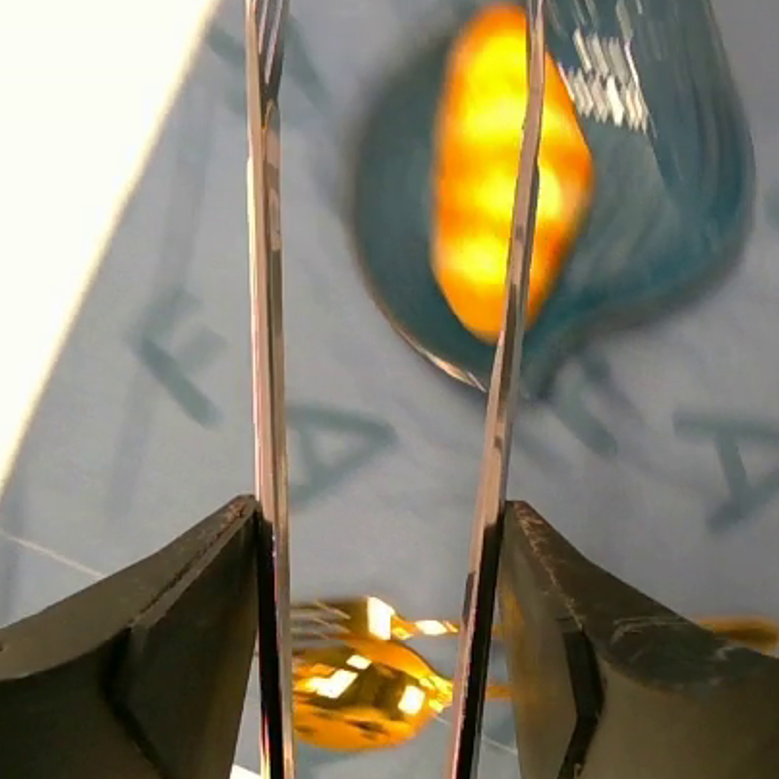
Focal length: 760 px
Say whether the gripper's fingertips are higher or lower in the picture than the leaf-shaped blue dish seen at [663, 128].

lower

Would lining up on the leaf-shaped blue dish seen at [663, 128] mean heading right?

yes

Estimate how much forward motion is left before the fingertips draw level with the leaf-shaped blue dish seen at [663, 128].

about 225 mm

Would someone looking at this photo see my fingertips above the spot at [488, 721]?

yes

